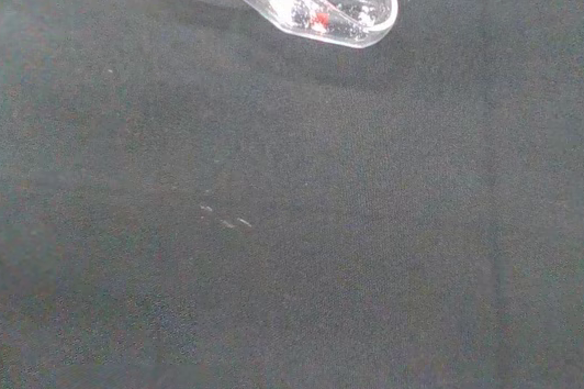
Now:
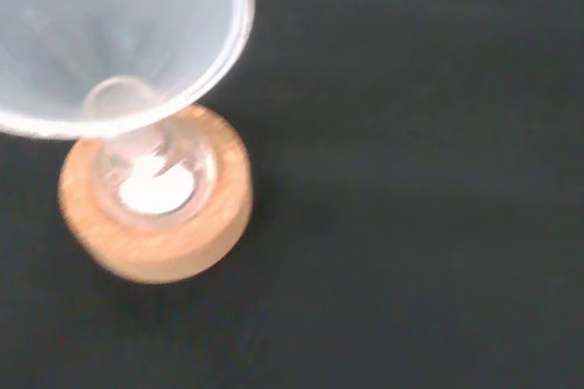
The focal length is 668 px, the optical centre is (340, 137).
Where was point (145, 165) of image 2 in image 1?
out of view
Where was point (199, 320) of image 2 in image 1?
out of view
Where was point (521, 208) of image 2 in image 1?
out of view
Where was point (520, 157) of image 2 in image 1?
[367, 322]
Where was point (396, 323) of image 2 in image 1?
out of view
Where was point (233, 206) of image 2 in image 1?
out of view
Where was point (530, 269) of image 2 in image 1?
out of view
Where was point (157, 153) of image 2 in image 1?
out of view
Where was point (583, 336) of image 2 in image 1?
out of view
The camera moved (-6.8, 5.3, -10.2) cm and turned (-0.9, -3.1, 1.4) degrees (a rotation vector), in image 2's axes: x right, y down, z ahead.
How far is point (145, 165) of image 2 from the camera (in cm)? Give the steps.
Match in image 1: out of view, so can't triangulate
Depth: about 27.1 cm
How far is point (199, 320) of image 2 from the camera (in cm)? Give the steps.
Match in image 1: out of view, so can't triangulate
Depth: about 29.5 cm
